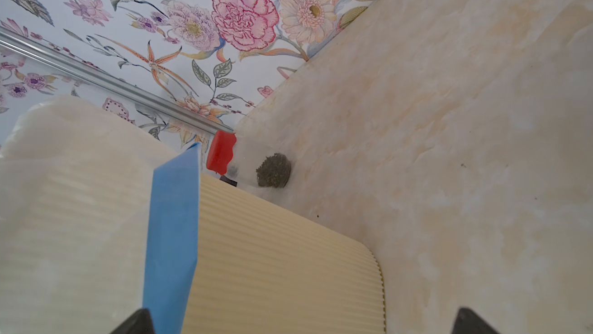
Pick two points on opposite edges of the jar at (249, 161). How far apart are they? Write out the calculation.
Real span ≈ 14.2 cm
Edges: (210, 147), (289, 176)
Span in the image = √((289 - 210)² + (176 - 147)²) = 84 px
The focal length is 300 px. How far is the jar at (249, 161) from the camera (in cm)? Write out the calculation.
Depth = focal length × real span / span in the image = 300 × 14.2 / 84 = 50.7 cm
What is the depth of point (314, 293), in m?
0.248
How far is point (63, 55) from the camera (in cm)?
78.9
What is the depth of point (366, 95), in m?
0.436
